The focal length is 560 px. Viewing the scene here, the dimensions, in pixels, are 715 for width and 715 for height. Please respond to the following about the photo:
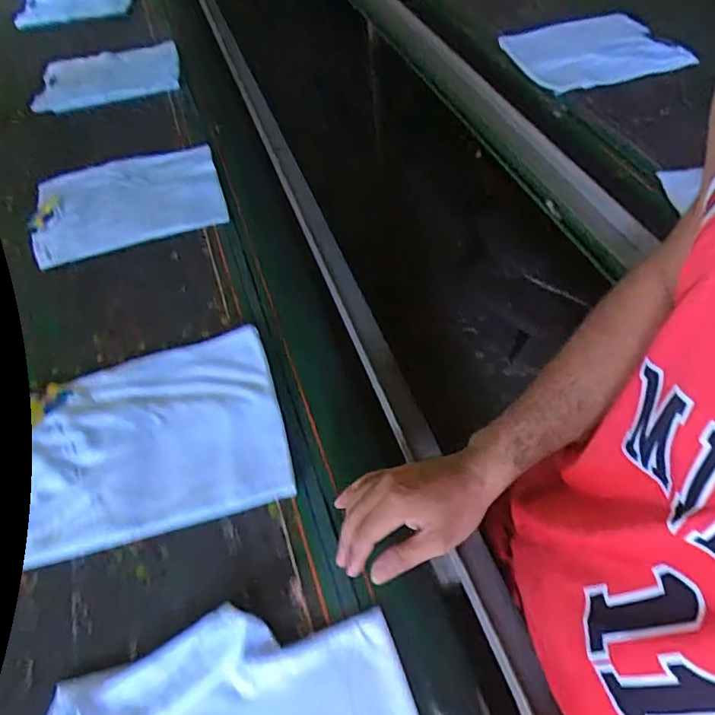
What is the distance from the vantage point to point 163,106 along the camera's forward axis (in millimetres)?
1136

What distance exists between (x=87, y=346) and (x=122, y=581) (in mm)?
332

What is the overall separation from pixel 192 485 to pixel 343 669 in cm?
23.8

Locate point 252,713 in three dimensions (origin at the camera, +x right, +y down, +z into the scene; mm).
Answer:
(-89, 300, 469)

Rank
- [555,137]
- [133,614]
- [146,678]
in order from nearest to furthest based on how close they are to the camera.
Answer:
[146,678] < [133,614] < [555,137]

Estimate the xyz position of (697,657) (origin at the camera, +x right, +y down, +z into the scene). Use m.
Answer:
(0.157, 0.139, 0.258)

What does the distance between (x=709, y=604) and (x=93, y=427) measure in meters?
0.603

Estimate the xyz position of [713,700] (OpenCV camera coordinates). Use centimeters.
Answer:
(16.9, 16.3, 26.4)

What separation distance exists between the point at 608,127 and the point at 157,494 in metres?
0.951

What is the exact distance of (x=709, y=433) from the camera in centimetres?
23.2

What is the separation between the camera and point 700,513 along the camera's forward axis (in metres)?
0.241

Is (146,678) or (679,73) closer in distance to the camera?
(146,678)

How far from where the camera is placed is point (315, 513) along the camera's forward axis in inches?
22.97

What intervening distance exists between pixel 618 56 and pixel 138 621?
4.010 feet

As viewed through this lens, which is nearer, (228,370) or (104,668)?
(104,668)

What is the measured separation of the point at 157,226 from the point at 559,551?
2.397 ft

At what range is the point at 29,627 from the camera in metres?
0.521

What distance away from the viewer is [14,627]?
20.39 inches

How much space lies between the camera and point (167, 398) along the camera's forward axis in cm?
66.8

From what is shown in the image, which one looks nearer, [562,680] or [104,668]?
[562,680]

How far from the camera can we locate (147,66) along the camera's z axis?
1.157m

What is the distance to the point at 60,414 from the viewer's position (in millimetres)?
651

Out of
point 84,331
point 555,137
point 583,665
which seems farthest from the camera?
point 555,137
